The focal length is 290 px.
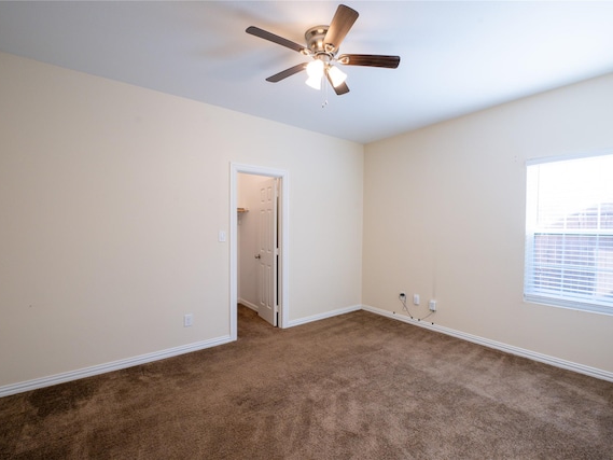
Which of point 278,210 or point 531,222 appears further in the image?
point 278,210

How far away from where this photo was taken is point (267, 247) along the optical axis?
4.11 metres

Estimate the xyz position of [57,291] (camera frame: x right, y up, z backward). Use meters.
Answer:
(-2.11, -0.52, -2.48)

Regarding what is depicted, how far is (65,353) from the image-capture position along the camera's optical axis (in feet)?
8.25

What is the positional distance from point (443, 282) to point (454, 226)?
727 millimetres

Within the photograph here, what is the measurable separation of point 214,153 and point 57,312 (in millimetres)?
2059

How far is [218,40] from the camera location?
211 centimetres

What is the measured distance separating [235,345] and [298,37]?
306cm

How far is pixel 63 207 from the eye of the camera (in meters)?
2.50

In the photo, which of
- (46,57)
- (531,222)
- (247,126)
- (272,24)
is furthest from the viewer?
(247,126)

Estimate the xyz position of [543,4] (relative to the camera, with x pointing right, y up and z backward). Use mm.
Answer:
(1433, 1360, -1719)

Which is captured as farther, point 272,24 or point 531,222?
point 531,222

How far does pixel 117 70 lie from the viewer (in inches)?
100.0

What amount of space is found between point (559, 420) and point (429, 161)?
114 inches

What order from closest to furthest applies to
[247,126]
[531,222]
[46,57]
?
[46,57] → [531,222] → [247,126]

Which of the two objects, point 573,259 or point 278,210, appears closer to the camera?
point 573,259

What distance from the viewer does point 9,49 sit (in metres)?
2.24

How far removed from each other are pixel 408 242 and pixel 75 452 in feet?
12.5

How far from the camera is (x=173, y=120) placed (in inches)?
119

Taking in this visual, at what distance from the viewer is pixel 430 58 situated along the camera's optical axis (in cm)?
228

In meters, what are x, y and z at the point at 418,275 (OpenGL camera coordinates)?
(1.54, -0.62, -3.92)

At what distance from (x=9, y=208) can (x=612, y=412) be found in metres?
4.83

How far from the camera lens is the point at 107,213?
2.68 metres
